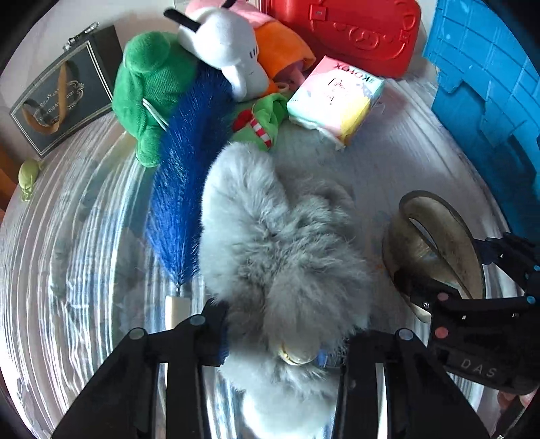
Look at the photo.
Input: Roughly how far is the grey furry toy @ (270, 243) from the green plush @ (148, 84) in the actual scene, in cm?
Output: 16.7 cm.
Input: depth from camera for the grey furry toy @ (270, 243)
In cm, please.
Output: 8.6 cm.
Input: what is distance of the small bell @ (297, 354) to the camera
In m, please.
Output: 0.065 m.
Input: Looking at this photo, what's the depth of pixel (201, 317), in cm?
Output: 7.9 cm.
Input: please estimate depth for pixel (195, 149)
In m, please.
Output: 0.139 m.
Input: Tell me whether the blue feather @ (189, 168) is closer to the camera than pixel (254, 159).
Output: No.
